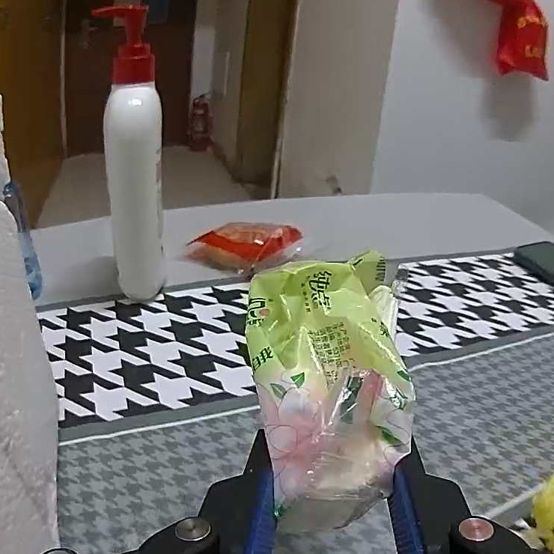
With a dark bar growing down from the image's top, would the red snack packet at (247, 244) stay uncovered longer than the green tissue pack?
no

To fix the centring error on the white pump bottle at (135, 177), should the camera be rotated right or left?
left

Suppose a pointer is wrongly resting on the white pump bottle at (135, 177) instead of the red snack packet at (247, 244). To fix it, should it slide right or left in the picture?
right

If you crop this photo from the top edge downward, is the white pump bottle at (135, 177) the last of the two to be cut away, compared with the green tissue pack?
no

